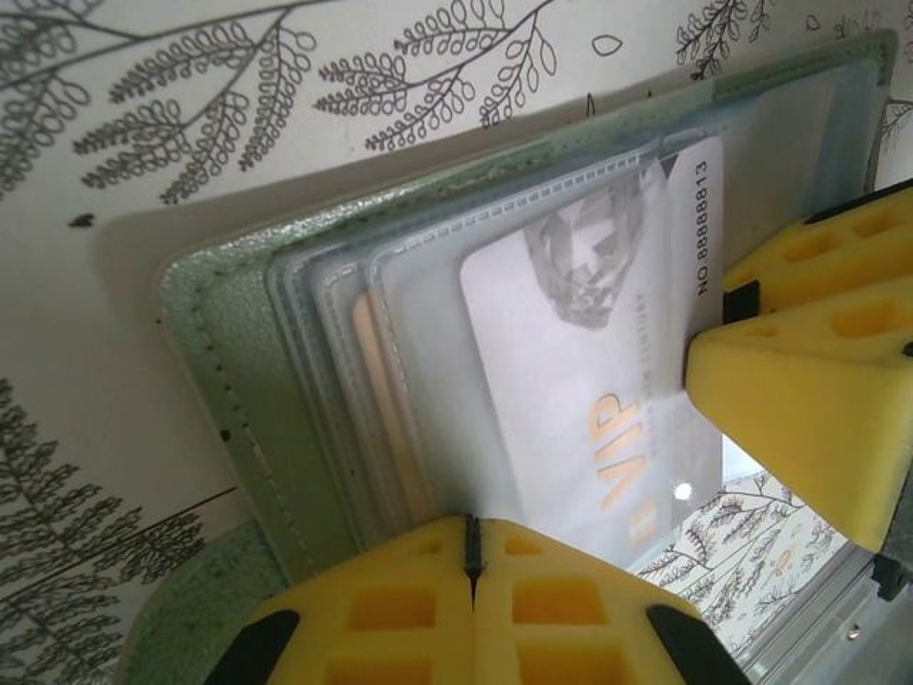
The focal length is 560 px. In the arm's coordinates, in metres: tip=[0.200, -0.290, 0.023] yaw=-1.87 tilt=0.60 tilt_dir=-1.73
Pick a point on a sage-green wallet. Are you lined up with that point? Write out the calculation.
Sage-green wallet: pixel (796, 120)
Spot straight below the gripper: (437, 512)
Error right in the image ≈ 0.092 m
Error up in the image ≈ 0.066 m
Image right, in the arm's axes = (cos(yaw), sin(yaw)) = (cos(-1.87), sin(-1.87)) = (-0.295, -0.956)
Image up, in the arm's axes = (-sin(yaw), cos(yaw)) = (0.956, -0.295)
Move = error right * image right + error up * image up = 0.092 * (-0.295, -0.956) + 0.066 * (0.956, -0.295) = (0.036, -0.107) m
Target = tip + move = (0.200, -0.290) + (0.036, -0.107) = (0.236, -0.397) m
Length of the move = sqrt(0.036^2 + (-0.107)^2) = 0.113 m
Lined up (within 0.02 m)? 0.113 >= 0.02, so no
